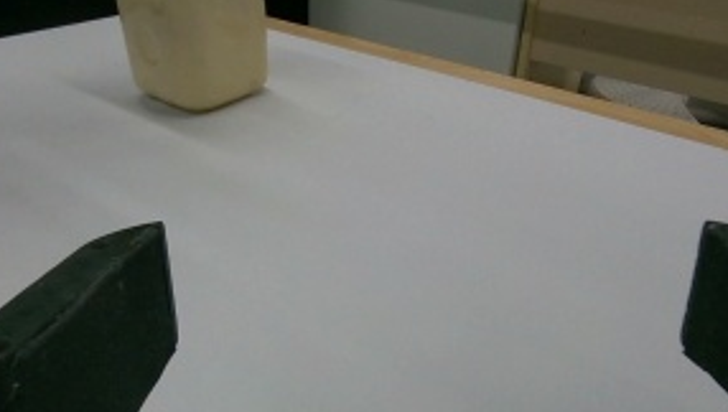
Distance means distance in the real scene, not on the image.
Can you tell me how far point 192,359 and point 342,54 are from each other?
386 millimetres

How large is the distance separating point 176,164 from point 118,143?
0.052m

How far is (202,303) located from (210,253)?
3.5cm

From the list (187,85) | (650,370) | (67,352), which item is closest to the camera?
(67,352)

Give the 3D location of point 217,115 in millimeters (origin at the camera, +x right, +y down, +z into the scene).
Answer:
(-104, -64, 398)

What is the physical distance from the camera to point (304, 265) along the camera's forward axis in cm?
25.4

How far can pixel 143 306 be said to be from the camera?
0.083 meters

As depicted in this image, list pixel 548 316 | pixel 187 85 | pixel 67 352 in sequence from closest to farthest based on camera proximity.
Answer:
pixel 67 352, pixel 548 316, pixel 187 85

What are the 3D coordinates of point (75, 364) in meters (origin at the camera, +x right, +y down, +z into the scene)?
(-0.035, 0.019, 0.068)

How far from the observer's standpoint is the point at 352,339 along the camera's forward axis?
215 millimetres

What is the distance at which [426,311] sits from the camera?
22.9 centimetres

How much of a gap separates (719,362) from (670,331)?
15.9 cm

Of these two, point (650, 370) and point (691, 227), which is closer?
point (650, 370)

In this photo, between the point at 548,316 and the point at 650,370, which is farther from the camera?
the point at 548,316

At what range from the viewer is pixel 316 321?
22.3 cm

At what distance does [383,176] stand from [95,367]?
262 mm

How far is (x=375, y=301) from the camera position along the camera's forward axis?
9.21 inches

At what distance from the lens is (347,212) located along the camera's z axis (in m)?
0.293

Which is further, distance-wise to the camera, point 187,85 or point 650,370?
point 187,85

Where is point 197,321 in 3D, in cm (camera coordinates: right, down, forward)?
(-6.6, 4.6, 22.2)

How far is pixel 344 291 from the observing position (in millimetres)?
239

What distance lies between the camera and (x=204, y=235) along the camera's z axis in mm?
272

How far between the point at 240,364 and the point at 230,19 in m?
0.261
